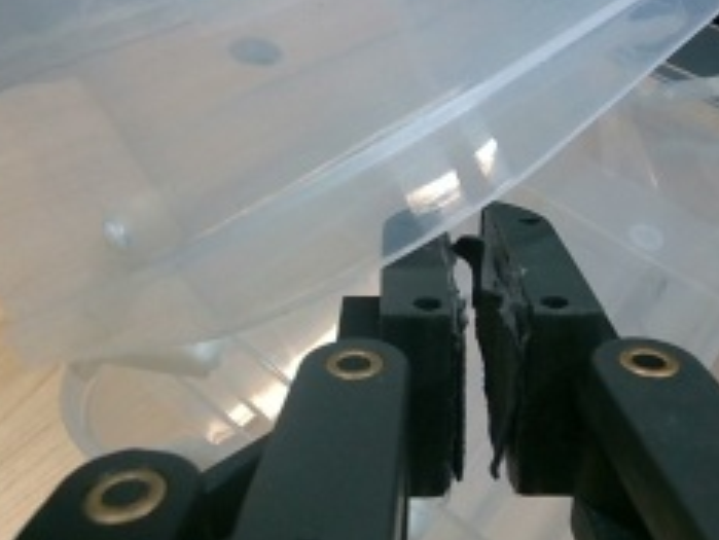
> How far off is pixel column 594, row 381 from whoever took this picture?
73 mm or so.
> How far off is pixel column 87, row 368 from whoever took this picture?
342 mm or so.
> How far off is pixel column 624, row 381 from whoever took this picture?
71 mm or so.
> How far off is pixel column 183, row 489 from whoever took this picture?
61 mm or so.
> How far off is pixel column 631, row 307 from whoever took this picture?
390 mm or so.
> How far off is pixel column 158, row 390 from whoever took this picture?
334 mm or so.
